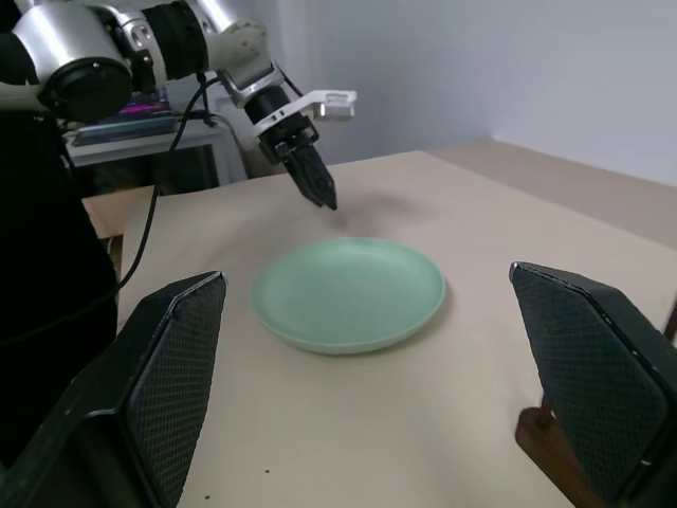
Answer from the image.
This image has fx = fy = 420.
Q: how far away is pixel [194, 318] from pixel [93, 47]
I need it in mm.
A: Straight line: 334 millimetres.
Q: how far away is pixel [405, 310] from pixel [140, 349]
I need it in mm.
A: Straight line: 335 millimetres.
Q: how far away is pixel [396, 304] from pixel [387, 265]
I need it in mm.
A: Straight line: 76 millimetres.
Q: Is pixel [383, 272] more than 300 millimetres from where the picture was taken? Write 1 for yes and 0 for no.
A: 1
Q: If I'm looking through this camera, how far away is pixel [93, 47] (mm)?
A: 318 millimetres or so.
Q: Can you tell me whether pixel [387, 265] or pixel [194, 318] is closer to the camera?
A: Should be pixel [194, 318].
Q: please estimate depth for pixel [405, 310]
I need it in mm.
A: About 382 millimetres.
